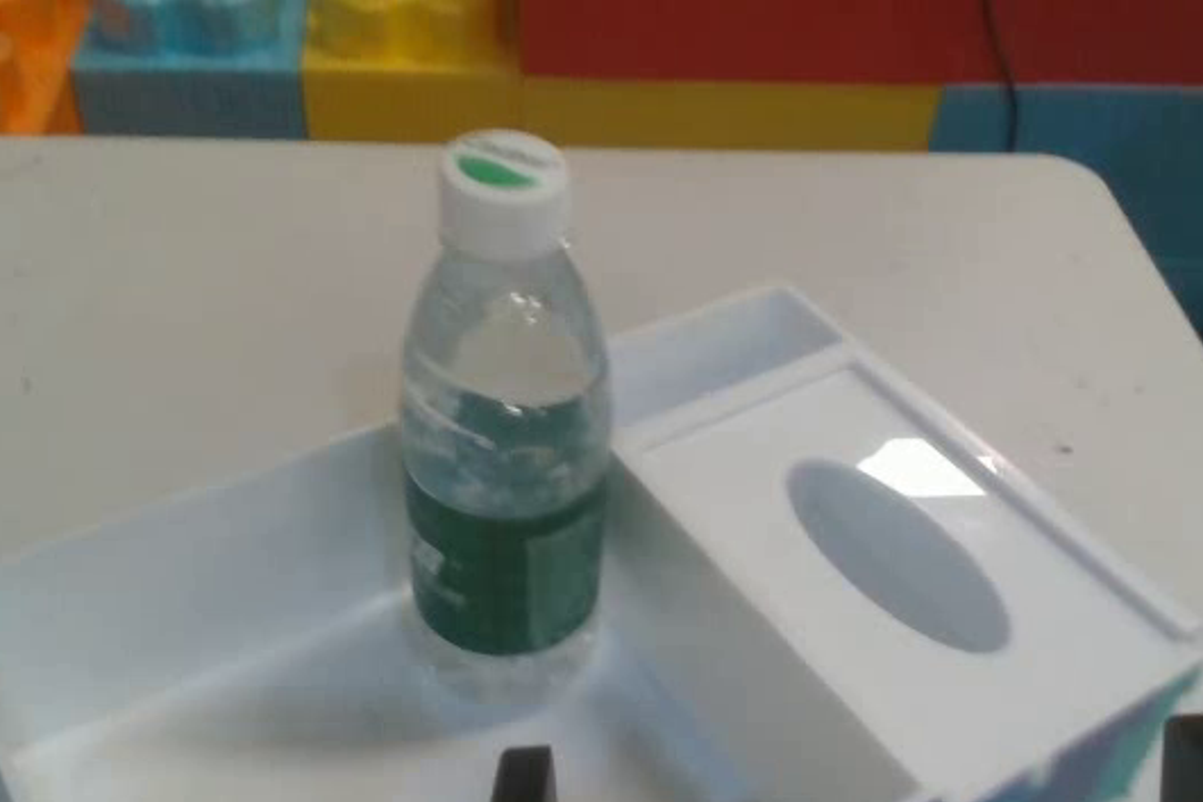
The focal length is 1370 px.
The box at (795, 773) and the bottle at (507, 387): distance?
142 millimetres

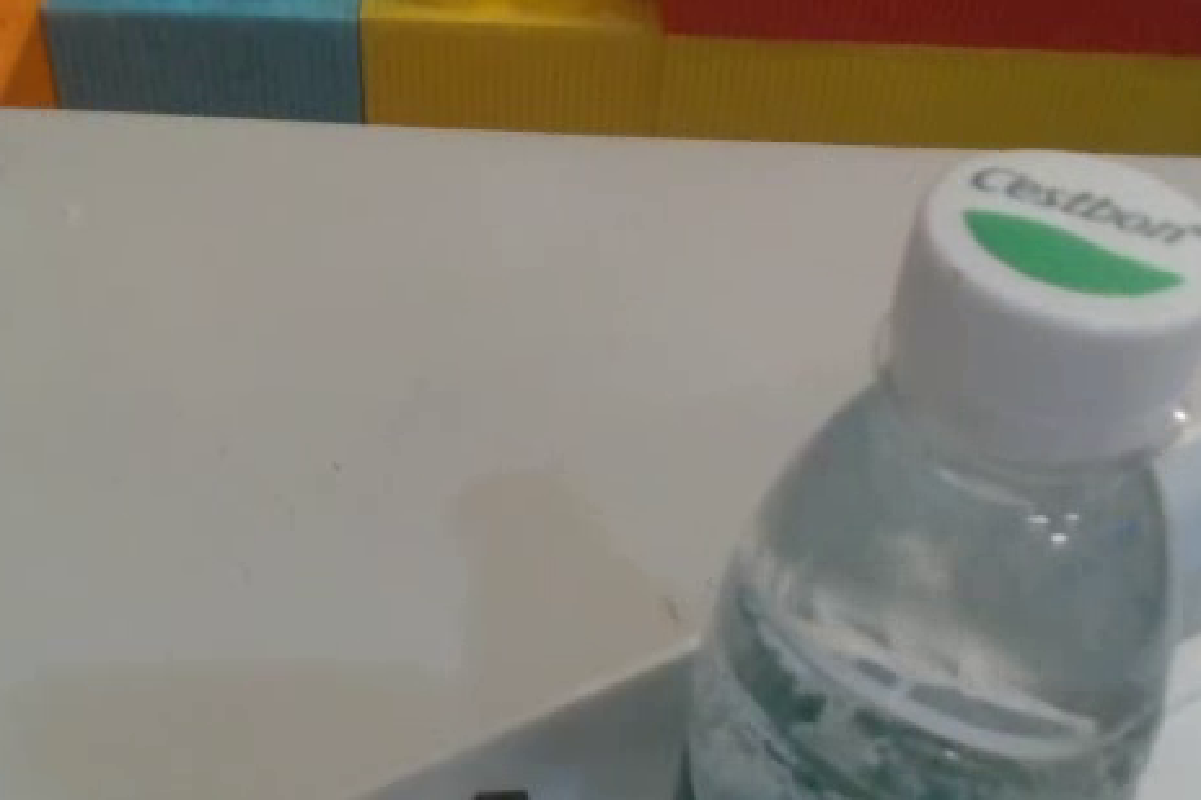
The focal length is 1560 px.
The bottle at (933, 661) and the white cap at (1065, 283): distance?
49 millimetres

